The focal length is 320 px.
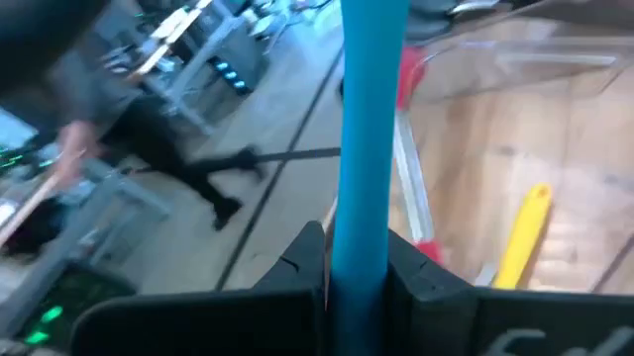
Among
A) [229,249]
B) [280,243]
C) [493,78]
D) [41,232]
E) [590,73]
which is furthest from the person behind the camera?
[41,232]

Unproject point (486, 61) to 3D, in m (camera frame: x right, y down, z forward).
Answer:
(0.192, -0.137, 0.364)

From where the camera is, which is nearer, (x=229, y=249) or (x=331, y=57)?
(x=229, y=249)

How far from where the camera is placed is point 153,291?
2.207 metres

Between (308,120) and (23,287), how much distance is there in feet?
7.267

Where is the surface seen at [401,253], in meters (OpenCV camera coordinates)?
(0.020, 0.018, 0.079)

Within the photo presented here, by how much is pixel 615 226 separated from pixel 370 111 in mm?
235

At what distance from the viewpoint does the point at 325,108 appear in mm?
2234

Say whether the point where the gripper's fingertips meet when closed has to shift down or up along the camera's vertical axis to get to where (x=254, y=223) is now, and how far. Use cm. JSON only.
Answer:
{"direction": "down", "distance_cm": 23.9}

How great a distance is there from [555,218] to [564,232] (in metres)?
0.013

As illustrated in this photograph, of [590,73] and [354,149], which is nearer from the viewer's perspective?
[354,149]

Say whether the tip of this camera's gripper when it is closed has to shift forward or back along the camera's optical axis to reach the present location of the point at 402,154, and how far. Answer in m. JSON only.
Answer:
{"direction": "forward", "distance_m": 0.136}

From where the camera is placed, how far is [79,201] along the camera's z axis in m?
2.522

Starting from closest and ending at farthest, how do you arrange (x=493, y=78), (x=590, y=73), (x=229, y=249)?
(x=590, y=73) → (x=493, y=78) → (x=229, y=249)

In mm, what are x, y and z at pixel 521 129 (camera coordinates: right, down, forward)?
(185, -48, 291)

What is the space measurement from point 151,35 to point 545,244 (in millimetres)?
3526

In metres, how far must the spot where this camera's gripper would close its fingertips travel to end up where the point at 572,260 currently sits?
0.191

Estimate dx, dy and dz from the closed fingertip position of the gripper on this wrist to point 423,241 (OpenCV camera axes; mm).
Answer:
(62, 23, 112)

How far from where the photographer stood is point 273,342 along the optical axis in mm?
36

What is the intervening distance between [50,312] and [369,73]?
2.779 meters

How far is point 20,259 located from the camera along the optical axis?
216.1 centimetres

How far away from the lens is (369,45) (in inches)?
2.64

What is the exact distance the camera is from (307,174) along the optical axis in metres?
1.913

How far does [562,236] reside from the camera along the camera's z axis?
223mm

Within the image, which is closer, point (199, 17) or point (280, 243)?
point (280, 243)

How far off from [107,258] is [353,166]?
353.6 centimetres

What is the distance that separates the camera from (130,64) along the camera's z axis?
2835 mm
